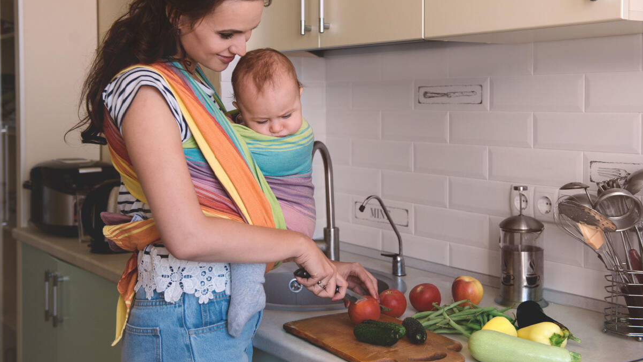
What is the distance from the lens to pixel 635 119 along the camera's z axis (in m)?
1.42

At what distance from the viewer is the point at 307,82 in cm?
221

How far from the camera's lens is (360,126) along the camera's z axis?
214cm

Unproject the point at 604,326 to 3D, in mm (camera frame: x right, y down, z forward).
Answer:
(596, 307, 1378)

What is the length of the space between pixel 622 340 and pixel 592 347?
86mm

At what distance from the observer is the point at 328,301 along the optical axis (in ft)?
5.71

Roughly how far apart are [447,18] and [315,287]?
592 mm

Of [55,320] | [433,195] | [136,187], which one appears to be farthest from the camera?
[55,320]

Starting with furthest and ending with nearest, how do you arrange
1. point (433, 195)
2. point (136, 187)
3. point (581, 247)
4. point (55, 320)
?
1. point (55, 320)
2. point (433, 195)
3. point (581, 247)
4. point (136, 187)

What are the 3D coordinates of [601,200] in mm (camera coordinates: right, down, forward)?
(550, 39, 1286)

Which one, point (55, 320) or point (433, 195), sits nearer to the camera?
point (433, 195)

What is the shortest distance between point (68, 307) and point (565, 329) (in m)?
1.65

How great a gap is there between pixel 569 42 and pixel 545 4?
0.43 m

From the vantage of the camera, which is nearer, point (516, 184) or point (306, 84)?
point (516, 184)

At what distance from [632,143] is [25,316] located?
7.25ft

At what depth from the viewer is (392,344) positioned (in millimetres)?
1223

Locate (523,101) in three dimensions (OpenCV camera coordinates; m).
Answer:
(0.51, -0.20, 1.64)

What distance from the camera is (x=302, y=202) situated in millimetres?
1346

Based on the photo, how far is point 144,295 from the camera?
120 cm

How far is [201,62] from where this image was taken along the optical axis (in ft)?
3.82

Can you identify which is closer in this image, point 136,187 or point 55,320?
point 136,187

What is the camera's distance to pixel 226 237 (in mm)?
1082

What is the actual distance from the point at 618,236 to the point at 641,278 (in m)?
0.11
